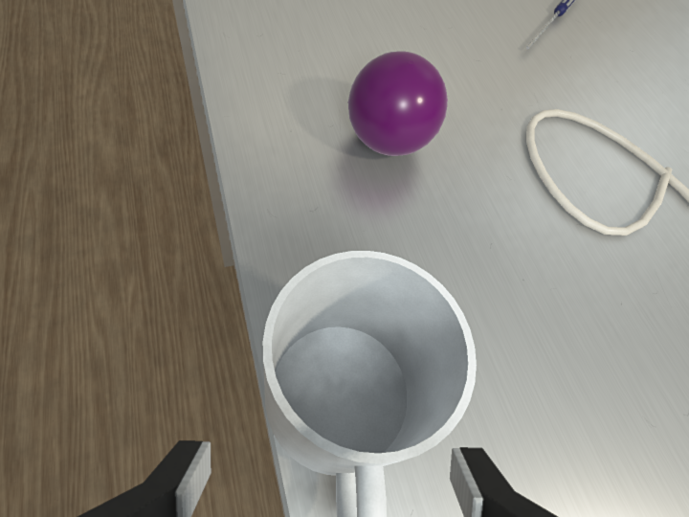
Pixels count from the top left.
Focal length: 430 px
Check which of the ball near (397, 103) and the point at (619, 170) is farther from the camera. Use a full sentence. Answer: Out of the ball near (397, 103) and the point at (619, 170), the one further from the camera is the point at (619, 170).
Tell me if the screwdriver near (557, 12) is farther away than the mug near (365, 370). Return a boolean. Answer: True
Which is closest to the camera between the point at (37, 327) and the point at (433, 165)? Use a full sentence. Answer: From the camera's viewpoint, the closer of the point at (37, 327) and the point at (433, 165) is the point at (433, 165).
What's the distance to the point at (307, 160) from the camera position (centimetres)? Use a full sentence. Answer: The camera sees the point at (307, 160) at a depth of 30.0cm.
Camera-to-point at (238, 246) range (centimetres)? Use a full sentence. Answer: The point at (238, 246) sits 25.9cm from the camera.
